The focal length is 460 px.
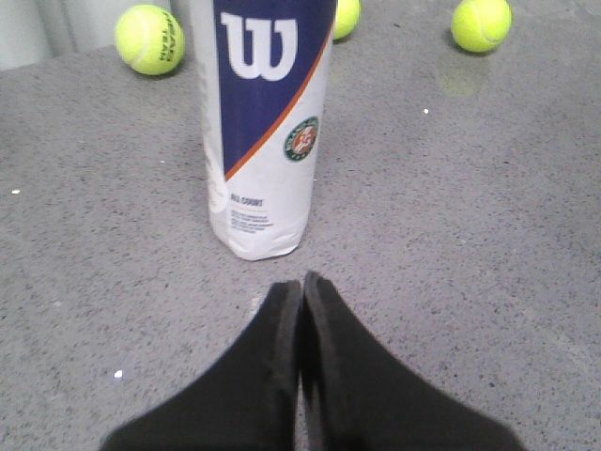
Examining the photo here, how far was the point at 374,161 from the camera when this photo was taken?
426 millimetres

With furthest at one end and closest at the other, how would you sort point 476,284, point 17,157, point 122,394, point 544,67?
point 544,67
point 17,157
point 476,284
point 122,394

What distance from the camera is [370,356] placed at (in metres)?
0.080

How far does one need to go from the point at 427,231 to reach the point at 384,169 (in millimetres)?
75

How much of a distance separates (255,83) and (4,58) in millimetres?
374

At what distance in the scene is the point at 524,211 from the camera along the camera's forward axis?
0.400 m

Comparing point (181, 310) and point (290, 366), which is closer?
point (290, 366)

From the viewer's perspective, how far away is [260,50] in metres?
0.212

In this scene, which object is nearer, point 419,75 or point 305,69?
point 305,69

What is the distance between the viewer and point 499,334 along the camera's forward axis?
32.0 centimetres

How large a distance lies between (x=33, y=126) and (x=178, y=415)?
1.414ft

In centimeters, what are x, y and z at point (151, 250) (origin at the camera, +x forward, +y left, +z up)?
(34.1, 11.1, -3.4)

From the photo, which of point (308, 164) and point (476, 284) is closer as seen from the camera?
point (308, 164)

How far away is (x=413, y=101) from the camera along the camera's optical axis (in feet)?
1.620

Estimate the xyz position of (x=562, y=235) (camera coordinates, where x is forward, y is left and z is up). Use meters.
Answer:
(0.386, -0.217, -0.025)

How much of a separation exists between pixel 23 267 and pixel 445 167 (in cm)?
35.2

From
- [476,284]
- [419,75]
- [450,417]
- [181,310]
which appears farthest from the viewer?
[419,75]

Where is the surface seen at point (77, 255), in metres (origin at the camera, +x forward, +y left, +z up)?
(0.334, 0.161, -0.036)

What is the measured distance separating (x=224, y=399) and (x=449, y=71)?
0.537 meters

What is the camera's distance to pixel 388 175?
0.416 m

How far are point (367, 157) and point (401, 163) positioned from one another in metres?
0.032

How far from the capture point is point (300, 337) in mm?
102

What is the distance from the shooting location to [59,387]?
0.895 ft
